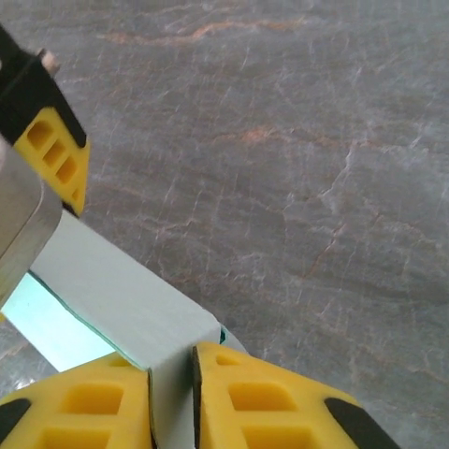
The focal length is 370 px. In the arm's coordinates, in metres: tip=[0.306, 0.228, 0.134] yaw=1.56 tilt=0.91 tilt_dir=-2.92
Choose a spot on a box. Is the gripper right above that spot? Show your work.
Box: pixel (121, 295)
Spot straight below the gripper: (177, 359)
Gap right in the picture ≈ -0.013 m
Gap up in the picture ≈ 0.015 m
Picture right, in the arm's axes = (cos(yaw), sin(yaw)) = (cos(1.56), sin(1.56)) = (0.011, 1.000)
Picture up, in the arm's axes = (-sin(yaw), cos(yaw)) = (-1.000, 0.011)
Move = gap right * picture right + gap up * picture up = -0.013 * (0.011, 1.000) + 0.015 * (-1.000, 0.011) = (-0.015, -0.013) m
Goal = tip + move = (0.306, 0.228) + (-0.015, -0.013) = (0.291, 0.215) m
Distance to move = sqrt((-0.015)^2 + (-0.013)^2) = 0.01985 m
Lined up (within 0.02 m)? 0.01985 < 0.02, so yes
